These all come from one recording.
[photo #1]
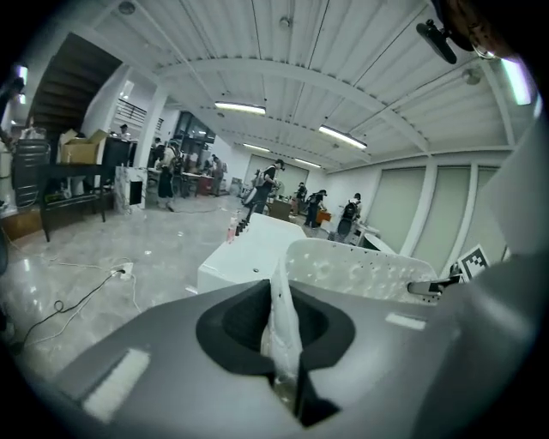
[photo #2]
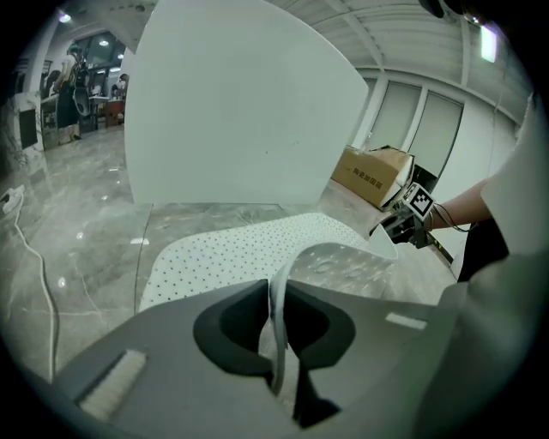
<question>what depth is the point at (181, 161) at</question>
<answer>about 0.3 metres</answer>
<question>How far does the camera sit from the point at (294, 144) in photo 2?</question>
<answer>about 0.4 metres</answer>
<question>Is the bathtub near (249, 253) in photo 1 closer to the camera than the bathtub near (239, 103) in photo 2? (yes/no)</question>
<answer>no</answer>
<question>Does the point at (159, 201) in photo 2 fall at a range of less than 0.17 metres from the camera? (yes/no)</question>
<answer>no</answer>
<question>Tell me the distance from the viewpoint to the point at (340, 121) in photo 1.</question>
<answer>about 2.3 metres</answer>
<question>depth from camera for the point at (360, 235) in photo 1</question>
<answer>about 2.8 metres</answer>
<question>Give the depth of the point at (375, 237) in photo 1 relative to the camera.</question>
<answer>about 2.6 metres</answer>
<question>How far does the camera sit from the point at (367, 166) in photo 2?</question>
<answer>about 1.1 metres</answer>
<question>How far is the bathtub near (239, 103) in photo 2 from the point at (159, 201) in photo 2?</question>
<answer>about 0.3 metres</answer>
